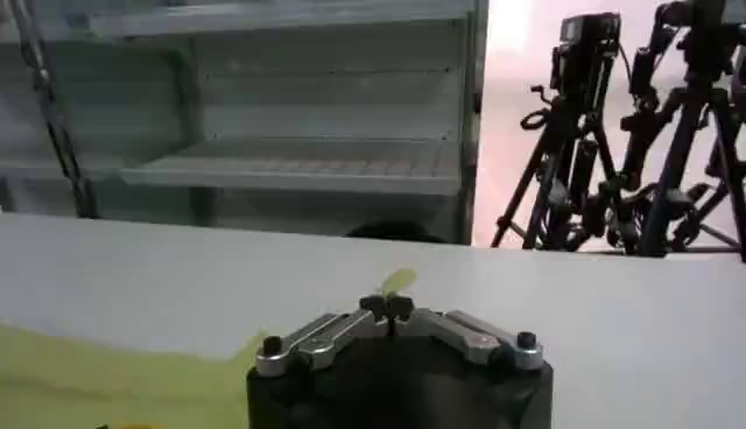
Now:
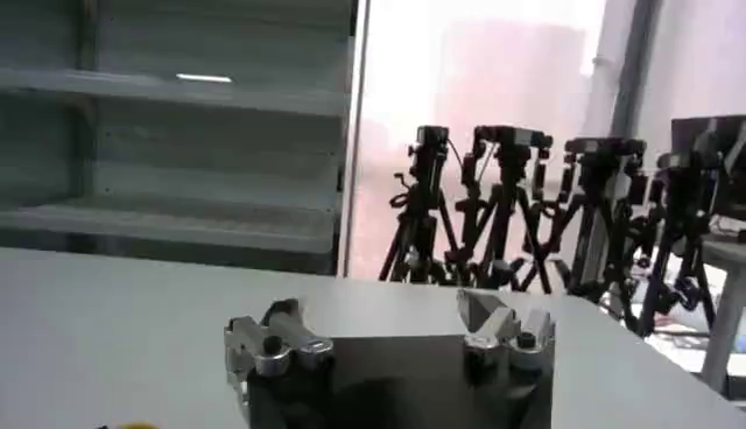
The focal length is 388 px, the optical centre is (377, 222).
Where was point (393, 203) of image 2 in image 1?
[525, 125]
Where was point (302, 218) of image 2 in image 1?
[419, 151]
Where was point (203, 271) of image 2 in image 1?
[337, 247]
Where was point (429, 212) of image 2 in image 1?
[588, 136]
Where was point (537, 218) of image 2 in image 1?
[737, 129]
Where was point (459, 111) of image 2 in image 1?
out of view
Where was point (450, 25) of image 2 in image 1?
out of view
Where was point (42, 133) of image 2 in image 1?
[150, 83]
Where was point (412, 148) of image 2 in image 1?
[557, 51]
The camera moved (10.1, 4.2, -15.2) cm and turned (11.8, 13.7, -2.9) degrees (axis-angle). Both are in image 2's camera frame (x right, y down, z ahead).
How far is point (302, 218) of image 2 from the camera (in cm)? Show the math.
Same point in image 1: (419, 151)
Lens distortion: small
With the camera's turn undone = (419, 151) rotated by (-11.8, -13.7, 2.9) degrees = (327, 232)
Disparity in x = 327 - 302 = 25 px
Pixels from centre = 327 - 377 = -50 px
Depth = (focal length × move right - pixels from centre × move ahead) / disparity = (388 × 10.1 - (-50) × (-15.2)) / 25 = (3918.8 - 760) / 25 = 3158.8 / 25 = 126.4 cm
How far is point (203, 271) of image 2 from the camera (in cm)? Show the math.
Same point in image 1: (337, 247)
Lens distortion: small
With the camera's turn undone = (337, 247) rotated by (-11.8, -13.7, 2.9) degrees = (232, 329)
Disparity in y = 329 - 271 = 58 px
Pixels from centre = 329 - 222 = 107 px
Depth = (focal length × move down - pixels from centre × move ahead) / disparity = (388 × 4.2 - 107 × (-15.2)) / 58 = (1629.6 - (-1626.4)) / 58 = 3256 / 58 = 56.1 cm
